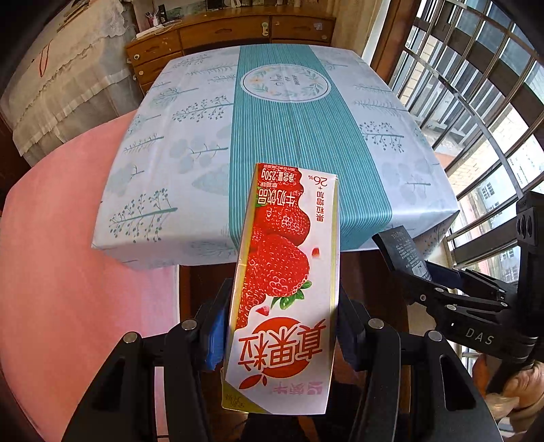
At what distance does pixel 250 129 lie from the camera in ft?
1.155

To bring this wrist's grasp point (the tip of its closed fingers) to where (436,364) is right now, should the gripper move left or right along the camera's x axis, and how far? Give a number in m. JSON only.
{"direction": "right", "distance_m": 0.057}

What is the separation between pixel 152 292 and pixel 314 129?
540 mm

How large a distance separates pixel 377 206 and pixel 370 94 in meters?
0.359

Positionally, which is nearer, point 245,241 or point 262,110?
point 245,241

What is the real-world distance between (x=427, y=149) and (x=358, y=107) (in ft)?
0.638

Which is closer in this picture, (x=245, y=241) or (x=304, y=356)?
(x=304, y=356)

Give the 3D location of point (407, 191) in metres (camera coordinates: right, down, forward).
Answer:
(0.236, -0.076, 0.331)

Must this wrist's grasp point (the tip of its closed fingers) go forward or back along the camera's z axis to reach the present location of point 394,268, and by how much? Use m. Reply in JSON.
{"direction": "forward", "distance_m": 0.032}

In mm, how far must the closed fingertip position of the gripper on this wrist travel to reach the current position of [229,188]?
217

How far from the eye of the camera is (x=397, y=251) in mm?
177

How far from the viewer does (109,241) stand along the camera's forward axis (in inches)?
10.56

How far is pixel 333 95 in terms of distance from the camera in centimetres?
41.1

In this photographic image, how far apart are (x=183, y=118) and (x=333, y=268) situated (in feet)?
1.426

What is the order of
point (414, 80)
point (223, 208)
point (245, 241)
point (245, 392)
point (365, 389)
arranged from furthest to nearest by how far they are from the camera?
1. point (414, 80)
2. point (223, 208)
3. point (245, 241)
4. point (245, 392)
5. point (365, 389)

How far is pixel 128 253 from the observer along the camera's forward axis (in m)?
0.305

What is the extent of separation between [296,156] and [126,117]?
0.722m

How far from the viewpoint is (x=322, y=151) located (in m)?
0.342

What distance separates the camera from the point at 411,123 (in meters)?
0.405

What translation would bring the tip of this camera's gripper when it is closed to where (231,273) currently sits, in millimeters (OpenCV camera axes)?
(-217, 145, 780)

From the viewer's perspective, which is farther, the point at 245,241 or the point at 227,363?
the point at 245,241

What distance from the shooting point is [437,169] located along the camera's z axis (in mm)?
361

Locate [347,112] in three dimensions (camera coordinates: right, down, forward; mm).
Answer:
(149, -266, 390)

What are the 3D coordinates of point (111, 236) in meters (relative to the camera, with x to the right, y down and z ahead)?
(-0.285, 0.005, 0.270)

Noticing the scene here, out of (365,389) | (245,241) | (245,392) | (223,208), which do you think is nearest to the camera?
(365,389)

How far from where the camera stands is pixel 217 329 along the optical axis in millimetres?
80

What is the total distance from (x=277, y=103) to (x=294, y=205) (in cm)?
37.0
